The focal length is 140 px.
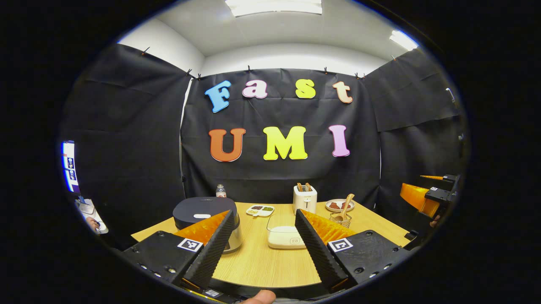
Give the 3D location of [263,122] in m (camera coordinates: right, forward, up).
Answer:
(-0.051, 1.031, 0.275)

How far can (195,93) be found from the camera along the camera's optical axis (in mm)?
1039

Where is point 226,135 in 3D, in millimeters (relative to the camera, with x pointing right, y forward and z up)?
(-347, 1023, 161)

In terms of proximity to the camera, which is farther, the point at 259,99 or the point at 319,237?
the point at 259,99

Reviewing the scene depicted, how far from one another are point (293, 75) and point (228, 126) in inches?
30.40

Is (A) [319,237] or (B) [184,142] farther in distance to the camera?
(B) [184,142]

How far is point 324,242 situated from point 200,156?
111.1 centimetres

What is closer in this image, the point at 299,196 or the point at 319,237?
the point at 319,237

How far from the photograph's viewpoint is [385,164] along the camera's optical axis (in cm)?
76.7

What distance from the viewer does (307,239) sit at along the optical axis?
0.317ft

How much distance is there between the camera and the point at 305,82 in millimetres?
1002

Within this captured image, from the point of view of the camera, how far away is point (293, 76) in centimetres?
101.6

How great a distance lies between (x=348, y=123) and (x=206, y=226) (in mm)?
1146

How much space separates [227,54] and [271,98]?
1195 millimetres

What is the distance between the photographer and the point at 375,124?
86.0 centimetres

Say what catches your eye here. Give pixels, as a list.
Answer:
- desk (270,266)

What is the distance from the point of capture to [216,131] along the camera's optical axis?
102.4 centimetres

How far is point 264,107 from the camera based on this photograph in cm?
103.6
